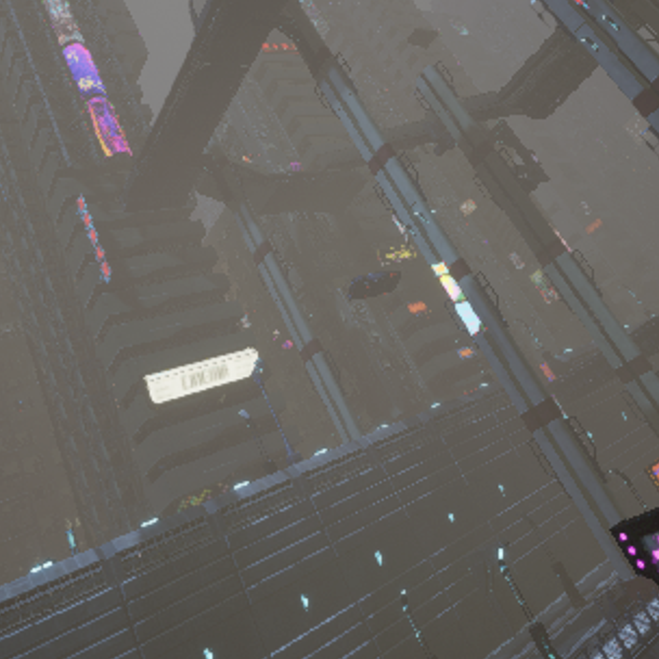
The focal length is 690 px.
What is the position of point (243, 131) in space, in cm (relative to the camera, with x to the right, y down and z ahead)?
(-970, -2255, 7518)

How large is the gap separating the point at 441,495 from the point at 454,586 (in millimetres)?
5386

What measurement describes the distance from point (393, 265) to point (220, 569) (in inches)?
1611

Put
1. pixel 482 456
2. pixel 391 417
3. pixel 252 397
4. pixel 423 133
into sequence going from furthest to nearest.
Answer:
pixel 391 417 > pixel 252 397 > pixel 423 133 > pixel 482 456

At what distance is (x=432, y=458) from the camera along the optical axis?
1970 inches

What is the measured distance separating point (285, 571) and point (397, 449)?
1231 centimetres

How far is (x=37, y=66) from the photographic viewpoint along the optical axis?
61034 millimetres

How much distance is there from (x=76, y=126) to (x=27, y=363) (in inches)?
1178

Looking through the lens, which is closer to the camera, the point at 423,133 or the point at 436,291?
the point at 423,133

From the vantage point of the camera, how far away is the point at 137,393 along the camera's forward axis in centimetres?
5554

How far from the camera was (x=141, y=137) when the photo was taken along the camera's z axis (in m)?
66.5

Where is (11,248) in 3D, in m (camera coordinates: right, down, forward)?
(-30.46, -8.04, 65.17)

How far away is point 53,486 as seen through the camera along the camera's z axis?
247ft

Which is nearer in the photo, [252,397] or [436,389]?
[252,397]

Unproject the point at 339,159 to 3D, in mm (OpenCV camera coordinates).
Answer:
(900, -16447, 64354)

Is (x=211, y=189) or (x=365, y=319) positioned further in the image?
(x=365, y=319)

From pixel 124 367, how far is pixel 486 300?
2916cm

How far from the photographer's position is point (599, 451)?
5922 cm

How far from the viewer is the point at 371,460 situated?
157 feet

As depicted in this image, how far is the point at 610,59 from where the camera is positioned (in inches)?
1235

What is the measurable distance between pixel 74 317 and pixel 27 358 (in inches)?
795

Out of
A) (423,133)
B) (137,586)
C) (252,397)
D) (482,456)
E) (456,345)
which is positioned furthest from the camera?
(456,345)

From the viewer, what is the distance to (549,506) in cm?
5340
